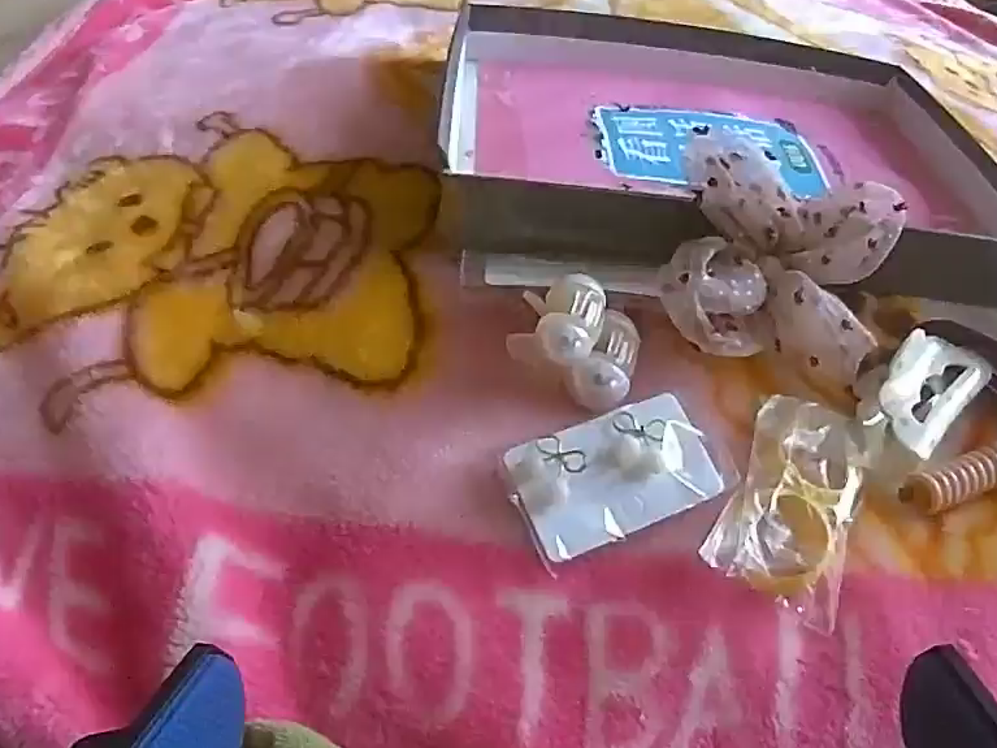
Keeping the shallow grey box at (615, 216) where it is, which way must the bag at (789, 514) be moved to reach it, right or left? left
Is the earring card narrow enough to fit between fingers that open to 0.67 in? no
So if the earring card at (614, 475) were to go to where the shallow grey box at (615, 216) is, what's that move in the camera's left/right, up/down and forward/back? (in inches) 0.2 in to the right, 3.9 in up, 2.0 in forward
Which direction in the image, down or up, should the shallow grey box at (615, 216) be moved toward the bag at (789, 514)? down
